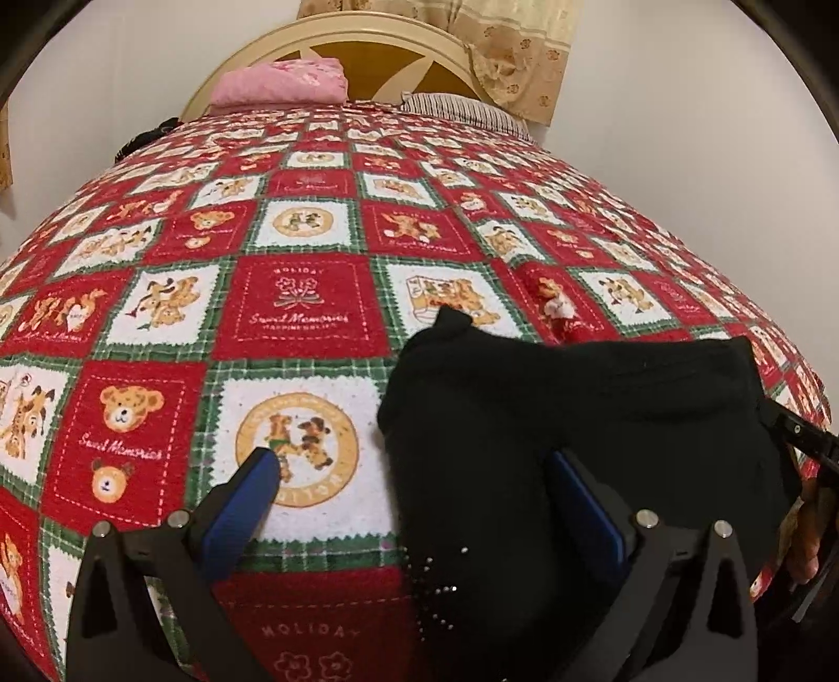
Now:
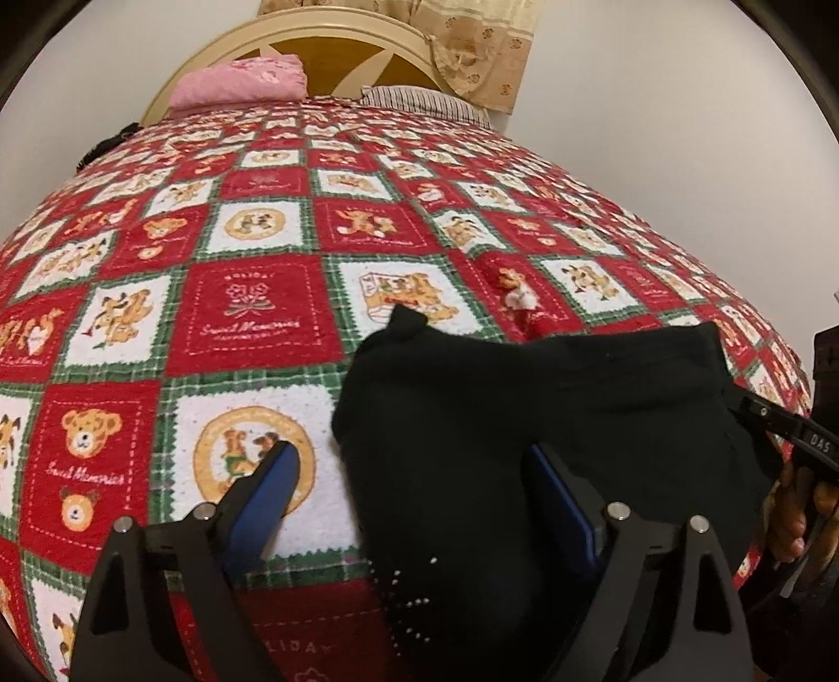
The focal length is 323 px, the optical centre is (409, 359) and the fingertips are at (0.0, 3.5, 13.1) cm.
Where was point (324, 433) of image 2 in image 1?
[369, 424]
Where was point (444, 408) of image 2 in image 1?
[486, 405]
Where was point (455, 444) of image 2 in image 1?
[494, 439]
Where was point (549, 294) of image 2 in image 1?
[586, 305]
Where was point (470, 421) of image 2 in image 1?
[509, 418]
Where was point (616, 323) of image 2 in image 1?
[650, 335]
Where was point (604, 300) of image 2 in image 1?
[639, 312]
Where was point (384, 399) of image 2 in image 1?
[430, 393]
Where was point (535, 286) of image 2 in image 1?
[573, 297]
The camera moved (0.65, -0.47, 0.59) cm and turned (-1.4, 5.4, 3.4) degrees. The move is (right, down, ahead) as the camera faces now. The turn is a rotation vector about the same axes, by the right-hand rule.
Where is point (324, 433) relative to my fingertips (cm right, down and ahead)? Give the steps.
In image 1: (369, 424)
Lens distortion: too large to triangulate
Estimated depth ≈ 11.8 cm
Right of the camera = (x − centre x) × depth / focal length = (324 − 409) × 11.8 / 323 = -3.1 cm
Down from the camera = (y − centre y) × depth / focal length = (433 − 359) × 11.8 / 323 = 2.7 cm
Offset = (right, down, depth) − fingertips = (-3.1, 2.7, 11.8) − (0.0, 3.5, 13.1) = (-3.1, -0.8, -1.3) cm
Would closing now pinch that exact spot? maybe
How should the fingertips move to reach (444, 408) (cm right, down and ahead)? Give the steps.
In image 1: (486, 405)
Lens distortion: small
With the camera's turn undone = (486, 405) rotated by (1.4, -5.4, -3.4) degrees = (457, 393)
Disparity in y = 393 − 408 = -15 px
Pixels from centre = 393 − 359 = 34 px
Depth = (focal length × move down − pixels from centre × move ahead) / disparity = (323 × (-0.47) − 34 × 0.59) / (-15) = (-151.81 − 20.06) / (-15) = -171.87 / (-15) = 11.5 cm
Right of the camera = (x − centre x) × depth / focal length = (444 − 409) × 11.5 / 323 = 1.2 cm
Down from the camera = (y − centre y) × depth / focal length = (408 − 359) × 11.5 / 323 = 1.7 cm
Offset = (right, down, depth) − fingertips = (1.2, 1.7, 11.5) − (0.0, 3.5, 13.1) = (1.2, -1.8, -1.6) cm
Would closing now pinch that exact spot? no
